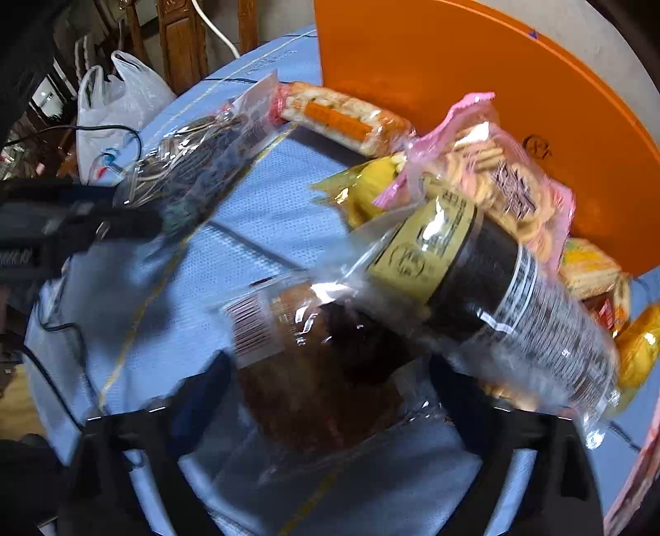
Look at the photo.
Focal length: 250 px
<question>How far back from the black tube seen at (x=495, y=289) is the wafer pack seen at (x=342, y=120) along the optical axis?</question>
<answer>7.0 cm</answer>
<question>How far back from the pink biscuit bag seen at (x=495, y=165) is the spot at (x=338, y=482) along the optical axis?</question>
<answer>2.4 cm</answer>
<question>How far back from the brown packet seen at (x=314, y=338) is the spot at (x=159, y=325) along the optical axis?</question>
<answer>4.5 cm</answer>
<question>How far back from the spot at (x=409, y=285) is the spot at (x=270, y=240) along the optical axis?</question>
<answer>8.2 cm</answer>
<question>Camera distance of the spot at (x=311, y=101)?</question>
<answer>13.6 cm</answer>
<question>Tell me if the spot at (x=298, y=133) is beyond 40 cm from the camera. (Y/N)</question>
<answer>N</answer>
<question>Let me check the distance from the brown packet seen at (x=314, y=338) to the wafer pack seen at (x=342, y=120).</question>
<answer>12.7 cm</answer>
